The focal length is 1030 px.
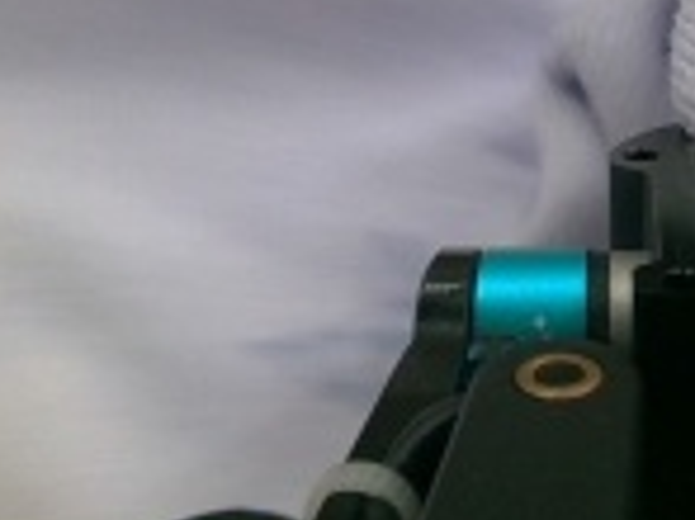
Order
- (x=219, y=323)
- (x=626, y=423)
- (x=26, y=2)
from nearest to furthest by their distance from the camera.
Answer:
(x=626, y=423), (x=219, y=323), (x=26, y=2)

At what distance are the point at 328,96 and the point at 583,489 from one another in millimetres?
120

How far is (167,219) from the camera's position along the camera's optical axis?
0.159m

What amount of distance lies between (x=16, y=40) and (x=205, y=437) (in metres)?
0.076

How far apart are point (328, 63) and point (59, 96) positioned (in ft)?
0.136

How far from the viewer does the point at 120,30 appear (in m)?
0.179

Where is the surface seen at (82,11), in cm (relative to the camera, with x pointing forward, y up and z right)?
(18.1, 4.1, -4.2)

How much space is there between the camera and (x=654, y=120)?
15.2 cm

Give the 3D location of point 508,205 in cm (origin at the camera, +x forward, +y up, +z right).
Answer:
(16.4, 0.9, 2.6)

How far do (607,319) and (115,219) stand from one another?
93mm

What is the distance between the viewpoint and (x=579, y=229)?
0.152 metres

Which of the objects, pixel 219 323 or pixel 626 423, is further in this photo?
pixel 219 323

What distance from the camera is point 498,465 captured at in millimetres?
65

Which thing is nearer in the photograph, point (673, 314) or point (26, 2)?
point (673, 314)

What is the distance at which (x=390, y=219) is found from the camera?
16.1 cm

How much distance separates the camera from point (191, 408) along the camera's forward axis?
14.3 centimetres

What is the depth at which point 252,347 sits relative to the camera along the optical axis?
14.8 centimetres

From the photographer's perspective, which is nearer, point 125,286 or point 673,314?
point 673,314

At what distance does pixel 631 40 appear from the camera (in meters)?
0.155

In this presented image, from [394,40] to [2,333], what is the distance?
7.8 centimetres

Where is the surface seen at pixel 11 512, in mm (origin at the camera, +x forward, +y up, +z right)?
(135, -29, -37)

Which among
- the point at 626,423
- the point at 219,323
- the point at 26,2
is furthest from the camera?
the point at 26,2

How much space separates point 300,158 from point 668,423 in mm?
97
